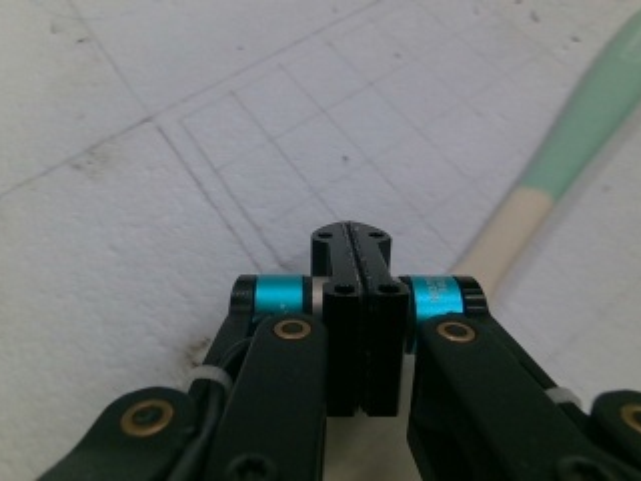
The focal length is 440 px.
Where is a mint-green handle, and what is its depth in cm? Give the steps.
Position in the image: (629, 63)
Opposite edges: (583, 76), (629, 111)
Size in pixels = sqrt((629 - 583)^2 + (111 - 76)^2) = 58 px
Real size ≈ 1.8 cm
Depth = focal length * real size / size in pixels = 440 * 1.8 / 58 = 13.7 cm
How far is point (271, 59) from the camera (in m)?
0.15
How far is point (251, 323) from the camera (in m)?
0.08
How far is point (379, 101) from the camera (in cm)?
14.0
